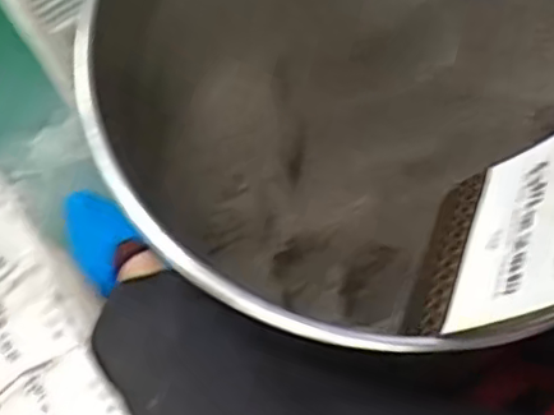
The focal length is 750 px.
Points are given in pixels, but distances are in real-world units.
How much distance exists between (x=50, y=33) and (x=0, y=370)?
1.402ft

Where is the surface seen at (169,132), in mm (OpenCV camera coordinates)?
(-106, -75, 739)

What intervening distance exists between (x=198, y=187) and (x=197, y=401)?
249 mm

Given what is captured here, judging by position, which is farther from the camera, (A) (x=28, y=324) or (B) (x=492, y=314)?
(A) (x=28, y=324)

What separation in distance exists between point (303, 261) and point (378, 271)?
93mm

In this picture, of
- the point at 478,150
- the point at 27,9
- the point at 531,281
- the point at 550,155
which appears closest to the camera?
the point at 531,281

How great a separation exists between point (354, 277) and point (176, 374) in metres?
0.32

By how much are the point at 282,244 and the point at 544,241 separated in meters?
0.33

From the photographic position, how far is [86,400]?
0.88 m

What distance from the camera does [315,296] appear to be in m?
0.75

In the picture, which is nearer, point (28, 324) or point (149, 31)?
point (149, 31)

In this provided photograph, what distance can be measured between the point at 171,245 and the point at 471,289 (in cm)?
20.8

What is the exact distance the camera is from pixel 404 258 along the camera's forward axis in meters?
0.82

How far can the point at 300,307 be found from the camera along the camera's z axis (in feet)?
2.40

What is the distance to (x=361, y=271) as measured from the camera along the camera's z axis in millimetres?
802

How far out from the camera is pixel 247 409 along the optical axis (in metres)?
0.52

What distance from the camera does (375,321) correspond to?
32.52 inches

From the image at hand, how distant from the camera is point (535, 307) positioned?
422mm

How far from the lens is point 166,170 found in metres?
0.72

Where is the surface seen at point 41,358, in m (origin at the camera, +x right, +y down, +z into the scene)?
(-0.281, 0.180, 0.910)

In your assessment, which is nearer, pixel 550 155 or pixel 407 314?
pixel 550 155

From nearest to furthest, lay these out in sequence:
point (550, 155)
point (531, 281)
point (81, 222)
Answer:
point (531, 281) < point (550, 155) < point (81, 222)

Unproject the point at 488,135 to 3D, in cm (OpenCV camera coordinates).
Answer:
(23.7, -8.0, 83.0)
